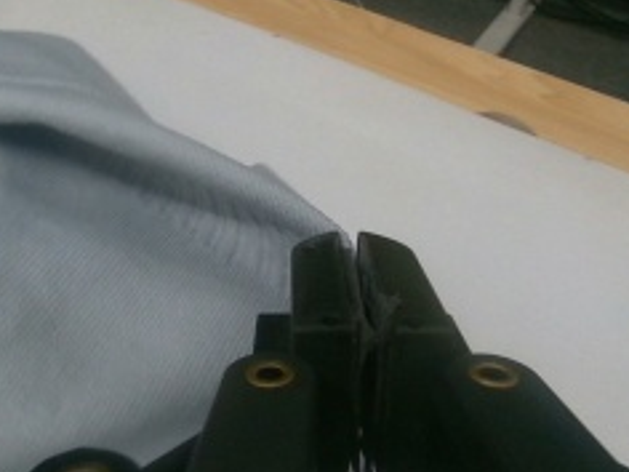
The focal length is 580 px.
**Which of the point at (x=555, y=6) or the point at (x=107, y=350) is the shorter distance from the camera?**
The point at (x=107, y=350)

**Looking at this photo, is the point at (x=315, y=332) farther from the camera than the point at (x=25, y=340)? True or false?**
False

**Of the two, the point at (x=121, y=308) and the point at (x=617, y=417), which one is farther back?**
The point at (x=617, y=417)

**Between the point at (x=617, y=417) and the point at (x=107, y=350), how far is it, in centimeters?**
19.0 cm

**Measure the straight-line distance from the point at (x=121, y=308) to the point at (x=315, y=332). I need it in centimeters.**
12.1 cm

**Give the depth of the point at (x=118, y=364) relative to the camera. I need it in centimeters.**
17.6 cm

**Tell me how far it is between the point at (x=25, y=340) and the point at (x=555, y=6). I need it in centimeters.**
181.8 cm

